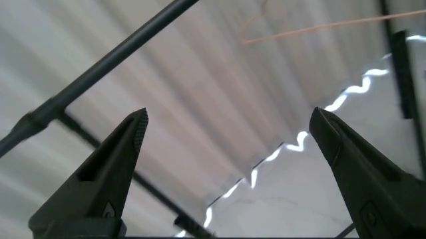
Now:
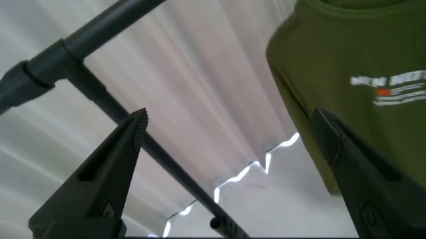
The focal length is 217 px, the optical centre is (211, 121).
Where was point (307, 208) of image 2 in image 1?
[290, 215]
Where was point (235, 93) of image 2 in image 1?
[214, 116]
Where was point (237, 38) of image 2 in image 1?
[208, 69]
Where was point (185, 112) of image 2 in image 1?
[170, 137]
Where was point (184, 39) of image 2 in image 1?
[161, 75]
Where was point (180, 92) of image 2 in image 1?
[163, 120]
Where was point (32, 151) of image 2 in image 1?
[34, 185]
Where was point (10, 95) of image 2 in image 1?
[18, 136]
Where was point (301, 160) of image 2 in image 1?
[282, 171]
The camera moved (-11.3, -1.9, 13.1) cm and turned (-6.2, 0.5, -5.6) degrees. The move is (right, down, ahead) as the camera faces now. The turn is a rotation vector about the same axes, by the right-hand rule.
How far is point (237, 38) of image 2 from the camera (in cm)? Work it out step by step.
Same point in image 1: (208, 69)
Lens distortion: small
Corrected for the turn = (208, 69) rotated by (6.2, -0.5, 5.6) degrees = (212, 43)
Parallax in x = 212 - 237 = -25 px
Pixels from centre = 212 - 211 = 1 px
Depth = (focal length * move right - pixels from centre * move ahead) / parallax = (217 * (-11.3) - 1 * 13.1) / (-25) = (-2452.1 - 13.1) / (-25) = -2465.2 / (-25) = 98.6 cm
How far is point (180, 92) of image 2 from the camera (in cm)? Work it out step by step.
Same point in image 1: (163, 120)
Lens distortion: small
Corrected for the turn = (163, 120) rotated by (6.2, -0.5, 5.6) degrees = (162, 92)
Parallax in x = 162 - 180 = -18 px
Pixels from centre = 162 - 211 = -49 px
Depth = (focal length * move right - pixels from centre * move ahead) / parallax = (217 * (-11.3) - (-49) * 13.1) / (-18) = (-2452.1 - (-641.9)) / (-18) = -1810.2 / (-18) = 100.6 cm
